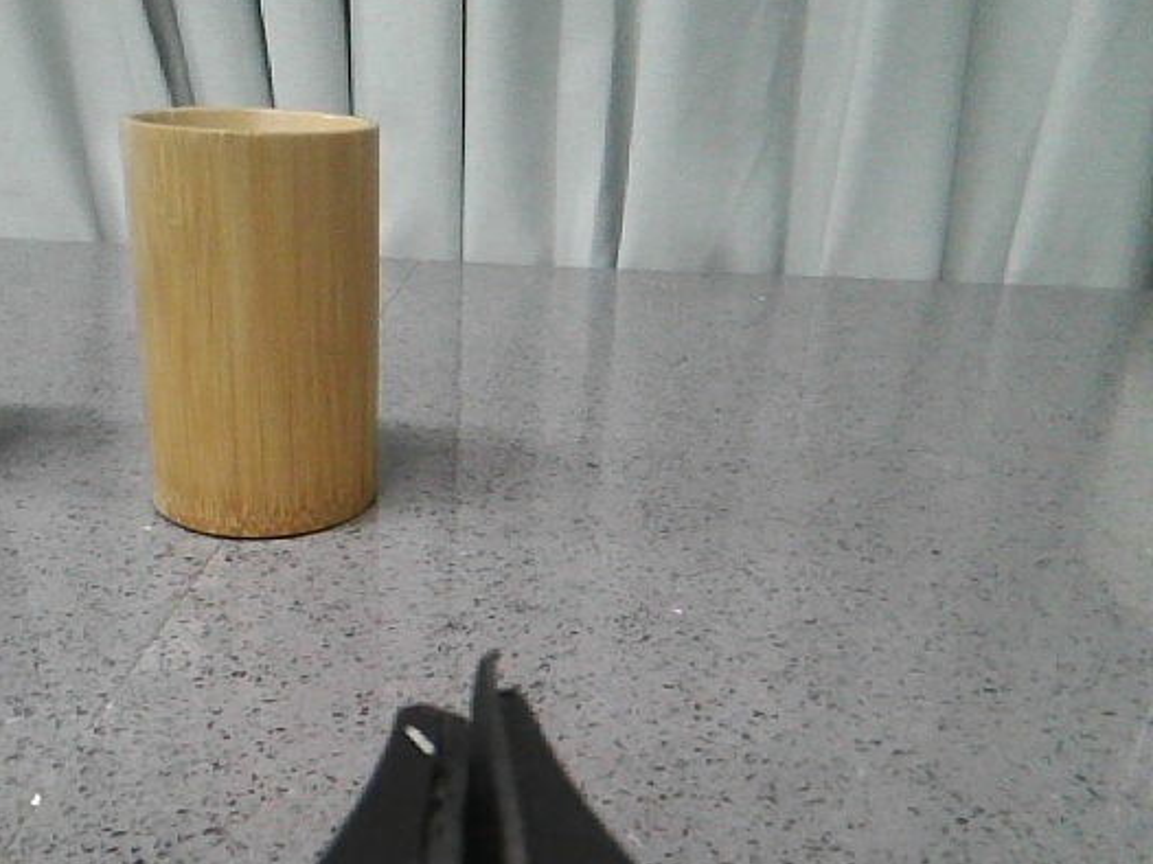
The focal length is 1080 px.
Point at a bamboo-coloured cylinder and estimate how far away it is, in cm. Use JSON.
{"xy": [255, 205], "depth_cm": 31.6}
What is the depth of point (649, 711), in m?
0.278
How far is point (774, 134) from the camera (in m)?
0.709
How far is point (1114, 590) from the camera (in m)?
0.341
